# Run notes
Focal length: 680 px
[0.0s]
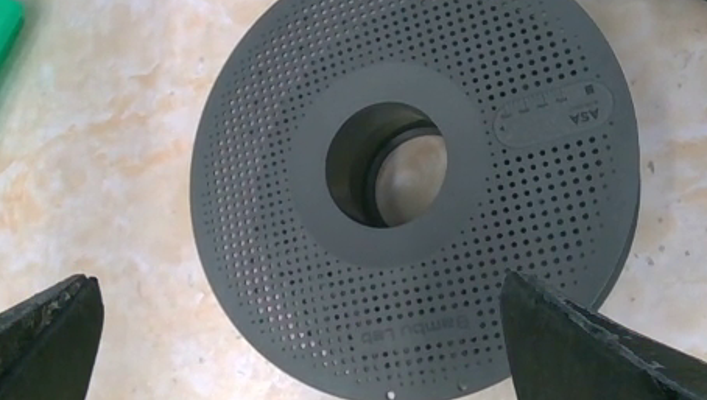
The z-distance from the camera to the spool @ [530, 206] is 10 inches.
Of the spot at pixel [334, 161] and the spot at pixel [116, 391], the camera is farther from the spot at pixel [116, 391].
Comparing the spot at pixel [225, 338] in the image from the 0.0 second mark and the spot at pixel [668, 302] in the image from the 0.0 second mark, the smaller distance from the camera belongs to the spot at pixel [668, 302] in the image from the 0.0 second mark.
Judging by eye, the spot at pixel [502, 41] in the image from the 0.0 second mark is 11 inches from the camera.
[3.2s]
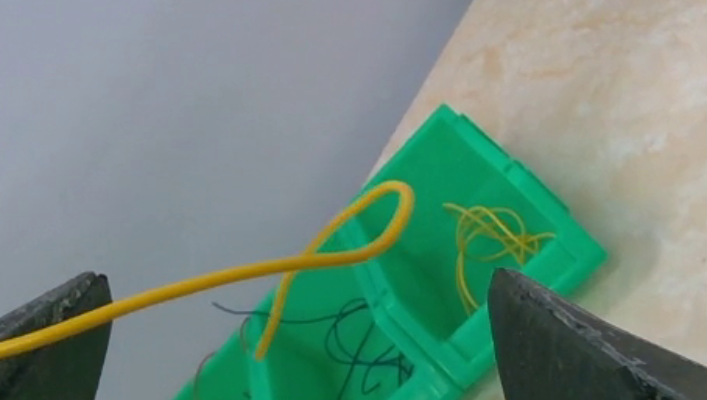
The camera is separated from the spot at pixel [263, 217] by 29 inches.
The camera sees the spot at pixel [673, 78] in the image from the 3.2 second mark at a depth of 19 inches.
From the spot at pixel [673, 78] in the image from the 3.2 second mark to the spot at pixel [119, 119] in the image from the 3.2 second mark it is 19 inches.
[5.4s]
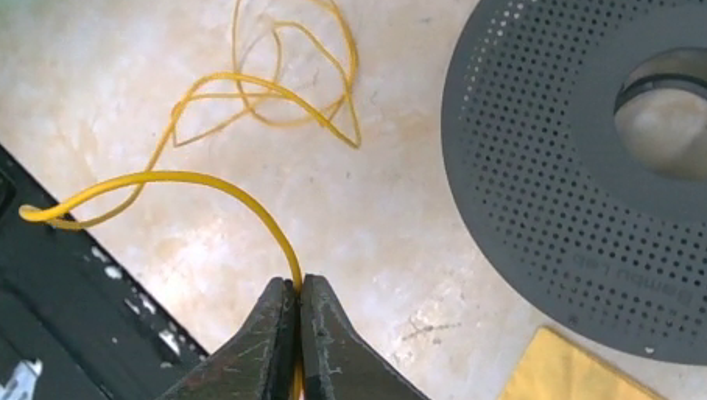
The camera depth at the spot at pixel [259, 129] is 16 inches.
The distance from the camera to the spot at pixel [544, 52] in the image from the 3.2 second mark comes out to 24 inches.
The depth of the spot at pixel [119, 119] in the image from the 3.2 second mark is 26 inches.
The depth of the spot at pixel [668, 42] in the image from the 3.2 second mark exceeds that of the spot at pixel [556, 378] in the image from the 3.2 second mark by 15 inches.
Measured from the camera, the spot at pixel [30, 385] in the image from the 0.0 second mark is 4 inches away.
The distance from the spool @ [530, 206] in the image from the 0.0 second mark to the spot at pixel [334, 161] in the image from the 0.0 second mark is 4 inches.
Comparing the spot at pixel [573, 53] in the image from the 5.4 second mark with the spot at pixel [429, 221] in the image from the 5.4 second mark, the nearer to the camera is the spot at pixel [573, 53] in the image from the 5.4 second mark.
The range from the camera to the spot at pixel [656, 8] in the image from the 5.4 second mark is 11 inches.
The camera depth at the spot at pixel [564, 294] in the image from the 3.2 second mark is 16 inches.
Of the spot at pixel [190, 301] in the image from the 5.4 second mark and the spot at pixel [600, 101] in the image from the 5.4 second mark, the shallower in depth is the spot at pixel [600, 101] in the image from the 5.4 second mark.
